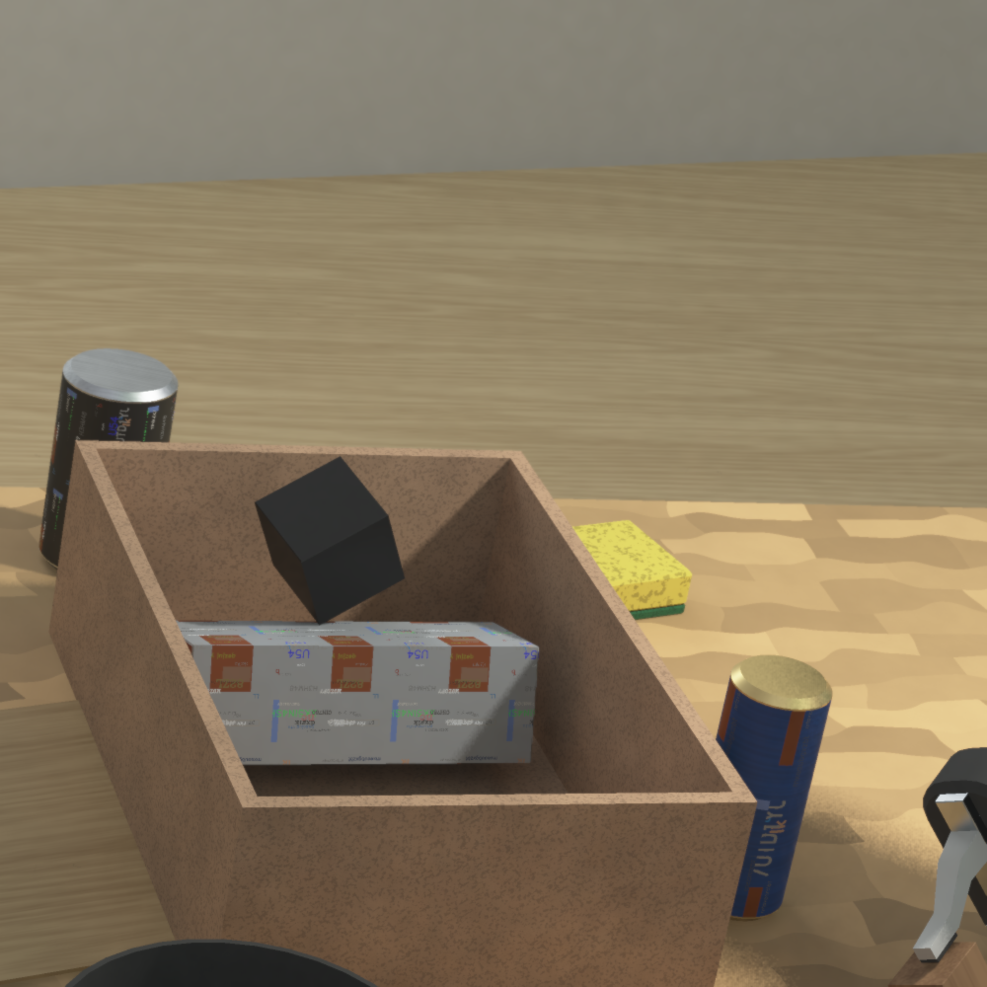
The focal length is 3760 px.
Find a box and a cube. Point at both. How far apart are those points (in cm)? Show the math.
Box: at (368, 690), depth ~ 198.0 cm
Cube: at (330, 540), depth ~ 199.5 cm
Gap across the image ~ 8.2 cm
Depth gap = 199.5 - 198.0 = 1.5 cm
Distance = sqrt(gap across the image**2 + depth gap**2) = sqrt(8.2**2 + 1.5**2) = 8.3 cm
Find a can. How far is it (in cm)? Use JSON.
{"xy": [772, 766], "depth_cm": 191.3}
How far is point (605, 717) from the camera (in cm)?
199.1
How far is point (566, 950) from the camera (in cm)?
183.5
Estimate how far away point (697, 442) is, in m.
4.157
